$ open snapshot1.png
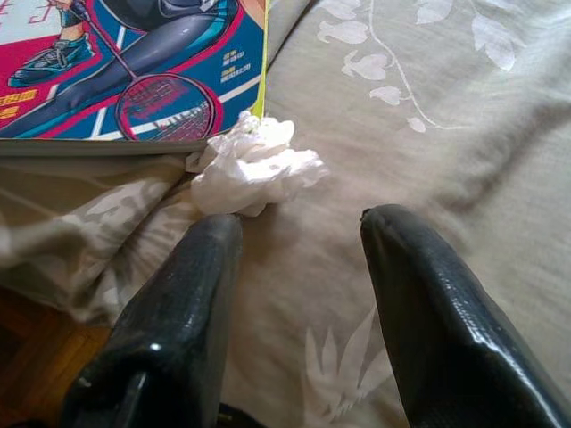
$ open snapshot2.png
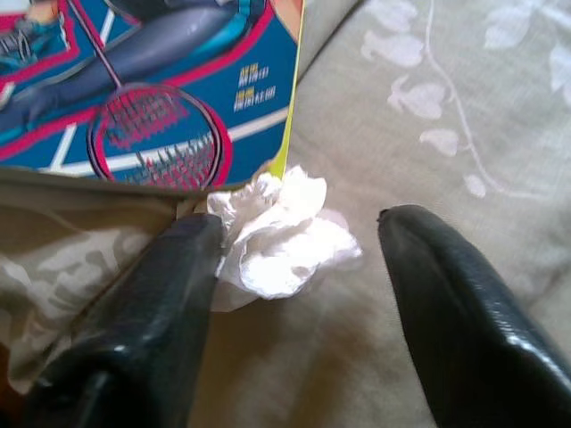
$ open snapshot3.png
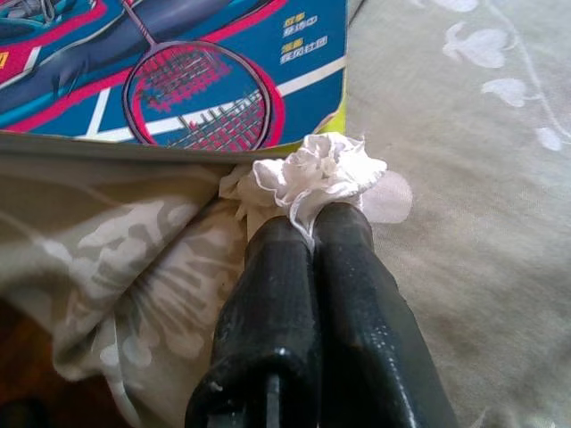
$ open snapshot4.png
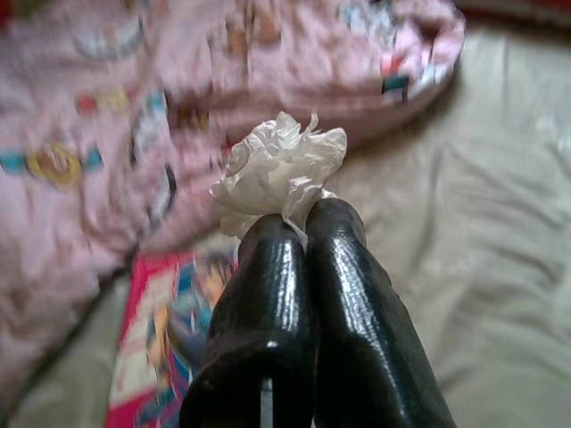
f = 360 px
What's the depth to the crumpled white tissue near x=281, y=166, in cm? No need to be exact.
Close to 9 cm.
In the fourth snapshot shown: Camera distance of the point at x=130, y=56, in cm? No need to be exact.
I'd say 59 cm.
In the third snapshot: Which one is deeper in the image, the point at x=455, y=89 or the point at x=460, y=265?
Farther: the point at x=455, y=89
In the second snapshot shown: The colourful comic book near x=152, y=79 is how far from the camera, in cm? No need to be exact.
I'd estimate 12 cm.
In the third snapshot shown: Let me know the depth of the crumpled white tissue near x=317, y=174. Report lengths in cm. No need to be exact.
9 cm or so.
